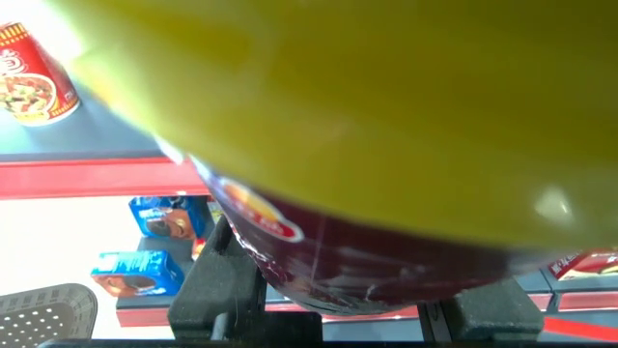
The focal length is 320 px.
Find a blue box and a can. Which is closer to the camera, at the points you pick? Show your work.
Blue box: pixel (133, 274), depth ≈ 54.2 cm
Can: pixel (40, 98), depth ≈ 31.2 cm
Comparison: 31.2 < 54.2
Closer to the camera: can
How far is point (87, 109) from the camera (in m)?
0.35
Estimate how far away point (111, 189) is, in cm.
31.4
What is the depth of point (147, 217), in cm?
61.6
